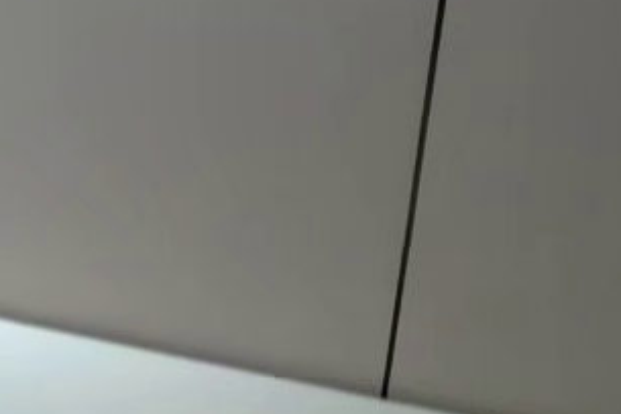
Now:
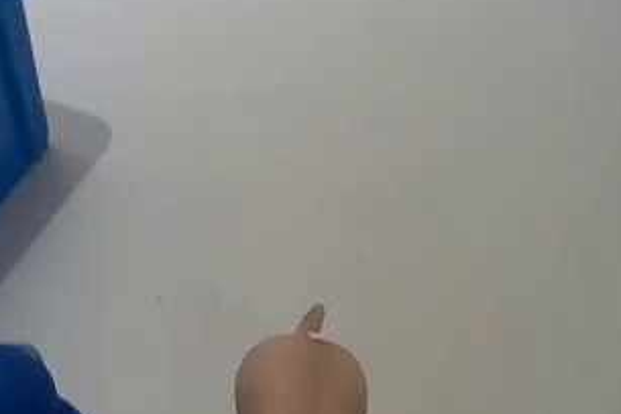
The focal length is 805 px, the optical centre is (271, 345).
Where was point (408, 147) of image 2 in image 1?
out of view
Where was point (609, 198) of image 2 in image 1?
out of view
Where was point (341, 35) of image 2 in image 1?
out of view
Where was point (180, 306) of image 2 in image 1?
out of view
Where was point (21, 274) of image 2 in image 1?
out of view
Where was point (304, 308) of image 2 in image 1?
out of view
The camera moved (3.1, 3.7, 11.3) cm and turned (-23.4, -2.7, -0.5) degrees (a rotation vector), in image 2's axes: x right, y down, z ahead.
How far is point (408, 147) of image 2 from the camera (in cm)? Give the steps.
Match in image 1: out of view, so can't triangulate
Estimated depth ≈ 30.8 cm
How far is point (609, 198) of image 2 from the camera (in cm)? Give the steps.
Match in image 1: out of view, so can't triangulate
Estimated depth ≈ 29.4 cm
